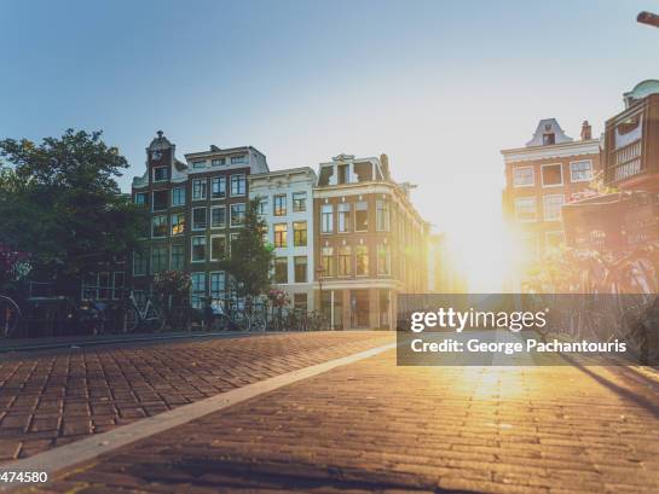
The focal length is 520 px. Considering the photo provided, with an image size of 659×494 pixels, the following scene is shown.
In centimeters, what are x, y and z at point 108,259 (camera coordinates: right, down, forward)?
(-1001, 55, 2351)

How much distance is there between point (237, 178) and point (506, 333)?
2684 centimetres

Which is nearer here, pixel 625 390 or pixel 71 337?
pixel 625 390

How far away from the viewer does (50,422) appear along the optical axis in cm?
307

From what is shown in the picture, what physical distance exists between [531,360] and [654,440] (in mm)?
4076

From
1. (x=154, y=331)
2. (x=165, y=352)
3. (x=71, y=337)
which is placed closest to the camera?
(x=165, y=352)

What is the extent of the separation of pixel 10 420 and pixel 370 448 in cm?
226

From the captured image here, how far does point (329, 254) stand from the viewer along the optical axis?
116 ft

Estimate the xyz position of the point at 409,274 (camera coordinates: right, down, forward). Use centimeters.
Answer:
(651, 227, 4240)

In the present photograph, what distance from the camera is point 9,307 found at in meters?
10.9

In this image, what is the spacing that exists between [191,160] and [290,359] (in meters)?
33.1

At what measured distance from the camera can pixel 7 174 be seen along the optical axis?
24955 mm

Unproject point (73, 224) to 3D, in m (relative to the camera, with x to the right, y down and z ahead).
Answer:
(-11.04, -0.99, 22.39)

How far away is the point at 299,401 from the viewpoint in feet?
11.7

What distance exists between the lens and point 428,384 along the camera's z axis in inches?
171

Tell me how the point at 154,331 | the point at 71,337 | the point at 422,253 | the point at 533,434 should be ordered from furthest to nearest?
the point at 422,253
the point at 154,331
the point at 71,337
the point at 533,434

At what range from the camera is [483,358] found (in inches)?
271

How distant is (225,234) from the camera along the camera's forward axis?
3610 cm

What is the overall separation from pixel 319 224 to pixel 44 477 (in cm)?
3387

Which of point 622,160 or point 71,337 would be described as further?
point 71,337

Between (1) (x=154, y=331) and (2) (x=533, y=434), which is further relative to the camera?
(1) (x=154, y=331)

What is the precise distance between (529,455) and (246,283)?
24701mm

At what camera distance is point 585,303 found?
6028 mm
